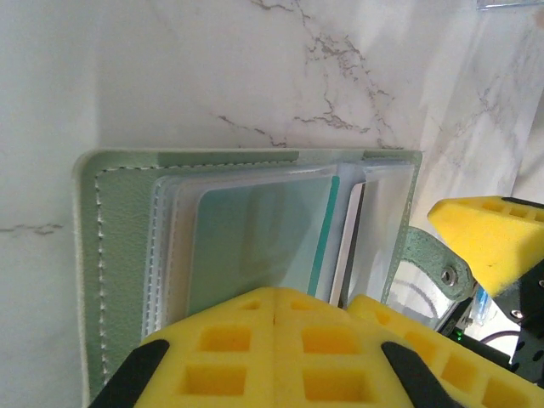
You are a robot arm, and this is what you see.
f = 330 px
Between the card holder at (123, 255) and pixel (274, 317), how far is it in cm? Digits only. 3.5
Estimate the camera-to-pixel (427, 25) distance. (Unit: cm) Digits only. 14.8
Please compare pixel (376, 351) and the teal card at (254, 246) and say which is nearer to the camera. pixel (376, 351)
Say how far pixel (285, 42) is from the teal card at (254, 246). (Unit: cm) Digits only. 5.5
